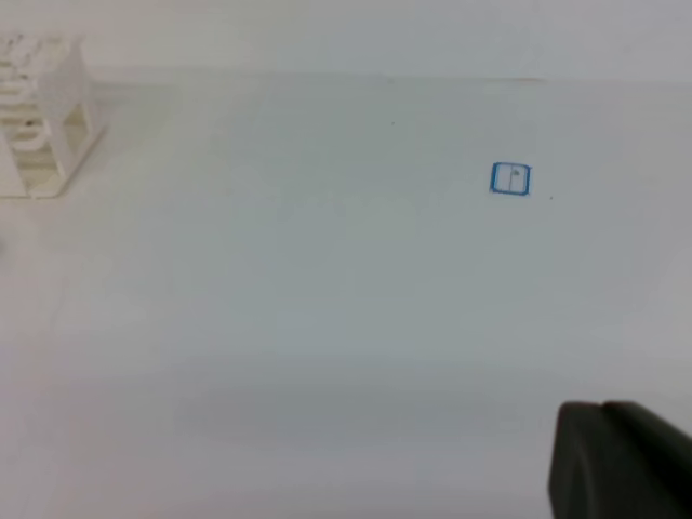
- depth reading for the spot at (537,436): 30.3 cm
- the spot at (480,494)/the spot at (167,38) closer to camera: The spot at (480,494)
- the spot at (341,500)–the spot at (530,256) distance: 20.1 cm
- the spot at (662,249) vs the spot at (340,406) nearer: The spot at (340,406)
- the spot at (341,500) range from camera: 27.3 cm
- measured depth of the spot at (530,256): 39.9 cm
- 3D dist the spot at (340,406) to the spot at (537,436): 9.1 cm
